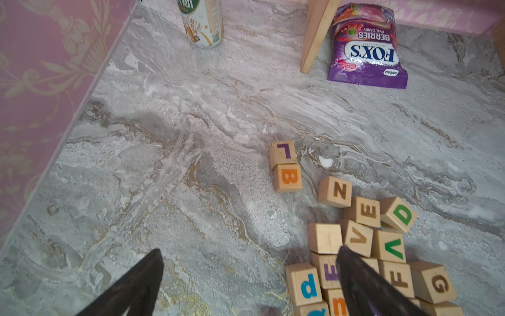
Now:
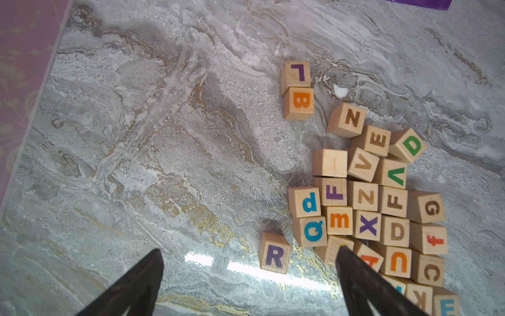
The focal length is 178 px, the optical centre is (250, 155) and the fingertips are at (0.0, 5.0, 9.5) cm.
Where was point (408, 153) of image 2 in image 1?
[401, 223]
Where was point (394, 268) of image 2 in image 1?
out of view
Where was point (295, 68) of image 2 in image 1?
[281, 147]
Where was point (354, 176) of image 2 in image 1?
[351, 252]
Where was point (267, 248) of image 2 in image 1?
out of view
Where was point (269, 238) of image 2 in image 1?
out of view
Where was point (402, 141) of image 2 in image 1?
[392, 211]
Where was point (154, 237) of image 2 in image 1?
out of view
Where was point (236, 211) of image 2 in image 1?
[231, 299]
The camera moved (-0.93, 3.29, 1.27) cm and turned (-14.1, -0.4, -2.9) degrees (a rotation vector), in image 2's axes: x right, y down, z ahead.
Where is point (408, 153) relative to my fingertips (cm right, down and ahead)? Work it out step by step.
Match in image 1: (401, 223)
Lens distortion: small, but non-square pixels can throw off triangulation
Depth by eye ~ 21.0 cm
Right of the camera ~ 18.8 cm
Down from the camera ~ -0.2 cm
From the fingertips = (right, down, depth) - fingertips = (18.8, -0.2, 21.0) - (0.0, 5.0, 9.5) = (18.8, -5.2, 11.5) cm
Between the fingers? no
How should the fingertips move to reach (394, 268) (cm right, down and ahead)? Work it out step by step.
Match in image 1: out of view, so can't triangulate
Depth by eye ~ 19.7 cm
Right of the camera ~ 16.1 cm
Down from the camera ~ 11.8 cm
From the fingertips = (right, down, depth) - fingertips = (16.1, 11.8, 19.7) - (0.0, 5.0, 9.5) = (16.1, 6.8, 10.2) cm
Between the fingers? no
